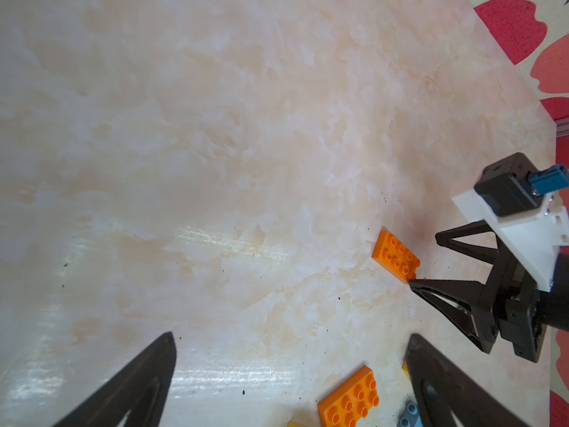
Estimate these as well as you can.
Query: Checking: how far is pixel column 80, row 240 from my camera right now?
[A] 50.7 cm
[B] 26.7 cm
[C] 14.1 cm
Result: C
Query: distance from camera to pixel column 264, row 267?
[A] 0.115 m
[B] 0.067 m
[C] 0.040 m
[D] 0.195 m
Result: D
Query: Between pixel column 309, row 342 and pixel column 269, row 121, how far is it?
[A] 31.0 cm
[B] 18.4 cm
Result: B
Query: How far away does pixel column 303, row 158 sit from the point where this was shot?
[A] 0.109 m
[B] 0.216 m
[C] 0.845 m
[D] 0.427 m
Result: B
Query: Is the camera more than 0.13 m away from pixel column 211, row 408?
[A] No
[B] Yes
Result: B
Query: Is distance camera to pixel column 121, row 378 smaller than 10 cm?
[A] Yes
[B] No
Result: A
